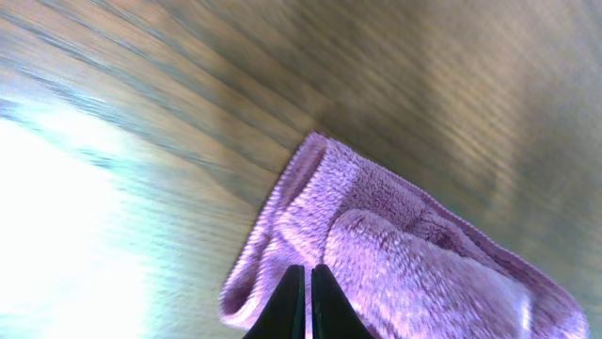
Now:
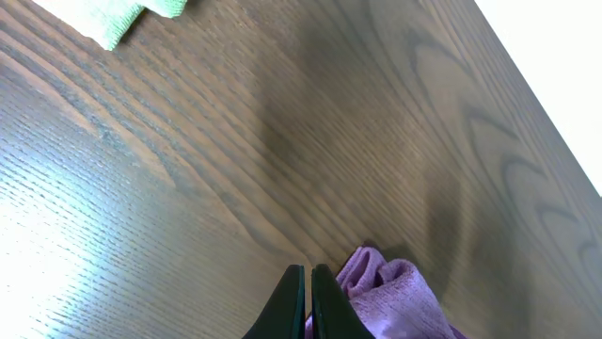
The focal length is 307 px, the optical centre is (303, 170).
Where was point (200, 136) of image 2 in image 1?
out of view
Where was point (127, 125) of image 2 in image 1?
out of view
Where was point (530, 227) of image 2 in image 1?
out of view
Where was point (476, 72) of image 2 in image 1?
out of view
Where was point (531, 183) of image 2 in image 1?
out of view
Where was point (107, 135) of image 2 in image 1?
out of view
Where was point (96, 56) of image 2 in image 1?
out of view
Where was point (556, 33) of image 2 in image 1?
out of view
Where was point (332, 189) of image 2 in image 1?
[223, 19]
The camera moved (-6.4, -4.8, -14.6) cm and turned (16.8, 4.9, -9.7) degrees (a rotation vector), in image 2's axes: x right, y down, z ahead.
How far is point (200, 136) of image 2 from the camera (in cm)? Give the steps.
In image 1: out of view, so can't triangulate
Depth by eye ≈ 23.4 cm
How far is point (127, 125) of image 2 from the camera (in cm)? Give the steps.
In image 1: out of view, so can't triangulate
Depth by eye ≈ 21.4 cm
